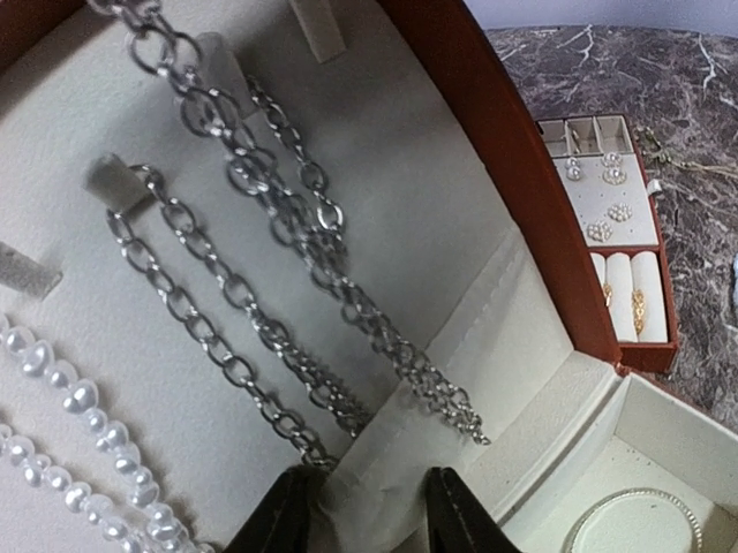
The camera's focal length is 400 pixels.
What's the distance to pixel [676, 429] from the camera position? 9.7 centimetres
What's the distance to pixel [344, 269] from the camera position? 8.0 centimetres
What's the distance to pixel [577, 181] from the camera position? 22.3 centimetres
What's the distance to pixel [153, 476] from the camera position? 6.7 centimetres
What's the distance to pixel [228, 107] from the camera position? 6.4 centimetres
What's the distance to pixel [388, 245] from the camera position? 8.4 centimetres
